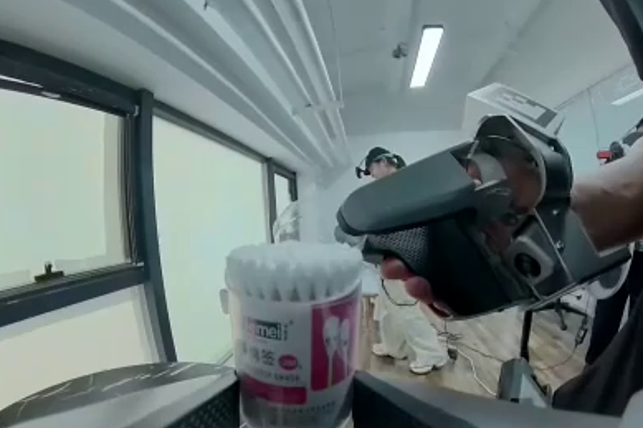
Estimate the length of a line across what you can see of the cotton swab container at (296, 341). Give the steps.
Physical size ≈ 4.8 cm
Opposite edges: (233, 339), (357, 346)
Size in the image = √((357 - 233)² + (346 - 339)²) = 124 px
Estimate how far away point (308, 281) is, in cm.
8.0
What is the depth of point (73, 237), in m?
0.815
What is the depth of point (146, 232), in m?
1.077
